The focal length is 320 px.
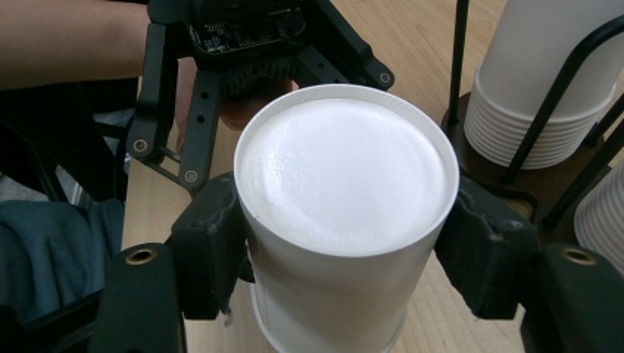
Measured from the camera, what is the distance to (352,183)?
3.15 inches

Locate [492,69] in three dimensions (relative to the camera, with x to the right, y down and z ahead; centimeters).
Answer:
(11.1, -6.5, 19.4)

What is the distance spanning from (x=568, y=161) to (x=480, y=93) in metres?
0.081

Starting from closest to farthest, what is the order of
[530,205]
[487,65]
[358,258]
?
[358,258]
[487,65]
[530,205]

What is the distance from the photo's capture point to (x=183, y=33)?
0.440 feet

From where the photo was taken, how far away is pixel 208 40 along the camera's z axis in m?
0.128

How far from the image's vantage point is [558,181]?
0.213 m

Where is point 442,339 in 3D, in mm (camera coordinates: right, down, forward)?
(78, 97, 188)

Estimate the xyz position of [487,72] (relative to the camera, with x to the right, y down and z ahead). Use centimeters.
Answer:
(11.1, -6.5, 19.9)

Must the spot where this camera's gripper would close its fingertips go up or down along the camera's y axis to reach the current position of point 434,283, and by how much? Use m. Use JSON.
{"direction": "down", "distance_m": 0.063}

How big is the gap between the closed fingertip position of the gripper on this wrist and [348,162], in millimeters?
31

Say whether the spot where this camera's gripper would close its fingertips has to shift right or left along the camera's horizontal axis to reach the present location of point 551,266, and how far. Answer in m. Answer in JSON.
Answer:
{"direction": "right", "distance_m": 0.038}

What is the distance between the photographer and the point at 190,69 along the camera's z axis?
0.165 m

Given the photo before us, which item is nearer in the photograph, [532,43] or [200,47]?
[200,47]

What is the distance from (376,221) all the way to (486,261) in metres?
0.026

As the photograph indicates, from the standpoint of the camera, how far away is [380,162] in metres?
0.083

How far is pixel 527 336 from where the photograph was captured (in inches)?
2.61

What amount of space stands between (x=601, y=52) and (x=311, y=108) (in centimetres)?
15.7

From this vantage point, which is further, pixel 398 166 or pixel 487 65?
pixel 487 65

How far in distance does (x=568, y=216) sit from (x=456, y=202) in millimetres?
172

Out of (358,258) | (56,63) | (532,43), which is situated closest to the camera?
(358,258)

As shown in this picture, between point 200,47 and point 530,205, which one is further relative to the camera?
point 530,205

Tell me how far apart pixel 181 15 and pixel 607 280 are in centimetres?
15.3

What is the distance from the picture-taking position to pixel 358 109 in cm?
9.2

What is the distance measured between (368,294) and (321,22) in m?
0.126

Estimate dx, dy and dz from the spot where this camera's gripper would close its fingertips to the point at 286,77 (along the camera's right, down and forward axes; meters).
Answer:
(-0.021, -0.054, 0.040)

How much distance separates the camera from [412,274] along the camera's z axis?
0.262 feet
